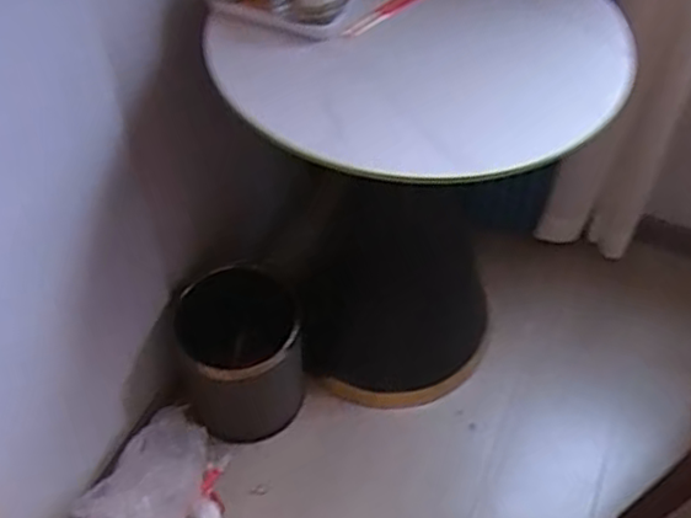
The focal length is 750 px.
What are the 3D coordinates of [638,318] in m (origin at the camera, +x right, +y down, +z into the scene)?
(0.630, 0.126, 1.613)

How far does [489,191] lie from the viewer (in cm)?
138.2

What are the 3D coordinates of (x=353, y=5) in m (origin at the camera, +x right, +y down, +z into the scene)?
(0.011, -0.346, 1.000)

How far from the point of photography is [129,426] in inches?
54.47

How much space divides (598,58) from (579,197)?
456 mm

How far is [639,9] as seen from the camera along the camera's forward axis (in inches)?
41.62

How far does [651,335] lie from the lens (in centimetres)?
160.7

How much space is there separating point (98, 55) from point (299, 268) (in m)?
0.71

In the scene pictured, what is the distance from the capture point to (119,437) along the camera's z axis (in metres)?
1.38

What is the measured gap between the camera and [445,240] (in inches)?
56.95

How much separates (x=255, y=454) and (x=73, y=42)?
2.977ft

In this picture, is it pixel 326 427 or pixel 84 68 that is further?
pixel 326 427

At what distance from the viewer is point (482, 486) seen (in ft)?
4.51

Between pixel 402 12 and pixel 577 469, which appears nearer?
pixel 402 12

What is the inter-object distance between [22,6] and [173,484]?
809 mm

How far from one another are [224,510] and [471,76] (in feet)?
2.81

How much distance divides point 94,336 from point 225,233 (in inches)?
10.98

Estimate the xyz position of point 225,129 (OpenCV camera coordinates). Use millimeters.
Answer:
(-180, -195, 1115)

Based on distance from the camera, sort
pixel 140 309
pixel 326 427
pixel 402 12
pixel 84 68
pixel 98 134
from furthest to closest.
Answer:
pixel 326 427
pixel 140 309
pixel 402 12
pixel 98 134
pixel 84 68

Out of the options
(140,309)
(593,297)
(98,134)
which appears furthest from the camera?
(593,297)

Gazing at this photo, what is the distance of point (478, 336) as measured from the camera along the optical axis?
1.49 metres

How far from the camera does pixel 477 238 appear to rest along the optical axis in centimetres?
146.3
